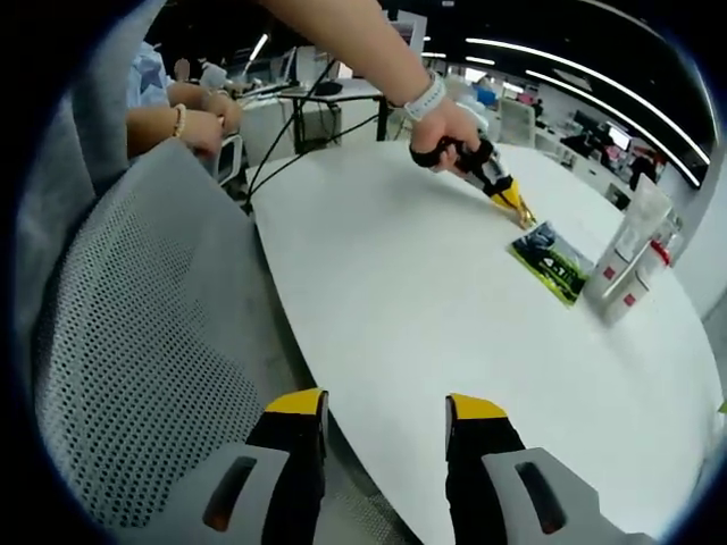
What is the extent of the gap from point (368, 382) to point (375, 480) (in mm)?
74

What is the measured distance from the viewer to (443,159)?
268mm

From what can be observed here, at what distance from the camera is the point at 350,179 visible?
369mm

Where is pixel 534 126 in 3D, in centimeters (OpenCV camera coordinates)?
(116.5, -118.5, 122.5)

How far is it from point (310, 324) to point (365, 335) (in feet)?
0.15

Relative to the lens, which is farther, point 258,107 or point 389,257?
point 258,107

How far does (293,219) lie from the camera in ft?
0.95

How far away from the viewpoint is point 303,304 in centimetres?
20.6

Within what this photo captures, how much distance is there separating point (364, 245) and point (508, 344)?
0.18m

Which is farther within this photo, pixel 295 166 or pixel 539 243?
pixel 295 166

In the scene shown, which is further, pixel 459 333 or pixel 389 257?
pixel 389 257

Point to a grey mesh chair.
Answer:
(136, 341)

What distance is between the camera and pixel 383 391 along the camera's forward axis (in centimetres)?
16.3

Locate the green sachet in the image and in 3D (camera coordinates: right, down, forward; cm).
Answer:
(551, 263), at (23.4, -2.8, 26.5)

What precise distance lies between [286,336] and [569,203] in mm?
669

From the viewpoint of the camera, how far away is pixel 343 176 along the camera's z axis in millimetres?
376

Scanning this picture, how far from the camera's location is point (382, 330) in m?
0.20

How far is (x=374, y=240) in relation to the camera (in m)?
0.27

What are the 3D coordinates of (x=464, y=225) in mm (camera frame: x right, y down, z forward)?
(115, -80, 304)
